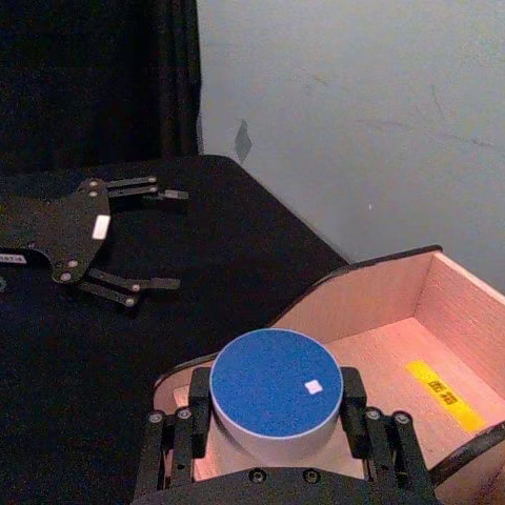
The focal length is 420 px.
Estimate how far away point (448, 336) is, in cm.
26.4
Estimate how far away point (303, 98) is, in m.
0.53
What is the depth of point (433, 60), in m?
0.34
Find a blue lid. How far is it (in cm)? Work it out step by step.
Position in the image: (276, 381)
Edge pixels: (210, 382), (342, 382)
Apparent size = 342 - 210 = 132 px
True size ≈ 4.6 cm
Distance = focal length * true size / apparent size = 420 * 4.6 / 132 = 14.6 cm
